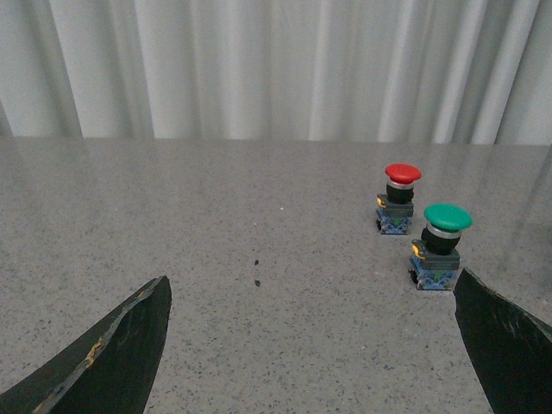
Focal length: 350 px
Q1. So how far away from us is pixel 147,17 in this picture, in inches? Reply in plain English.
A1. Its depth is about 23.9 in.

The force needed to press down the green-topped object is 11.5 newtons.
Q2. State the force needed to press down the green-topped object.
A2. Pressing down the green-topped object takes 11.5 newtons of force.

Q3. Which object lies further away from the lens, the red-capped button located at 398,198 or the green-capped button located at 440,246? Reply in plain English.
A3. The red-capped button is the more distant one.

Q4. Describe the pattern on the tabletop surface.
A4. The tabletop is grey with fine dark and light speckles all over.

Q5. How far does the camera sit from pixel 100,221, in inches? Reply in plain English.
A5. 16.9 in.

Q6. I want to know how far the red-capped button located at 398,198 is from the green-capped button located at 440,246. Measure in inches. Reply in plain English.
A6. Looks like 3.8 in.

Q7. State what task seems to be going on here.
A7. The gripper seems to be approaching two capped objects on a table, perhaps to press or pick up one of them.

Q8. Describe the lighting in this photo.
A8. Soft, even and fairly dim

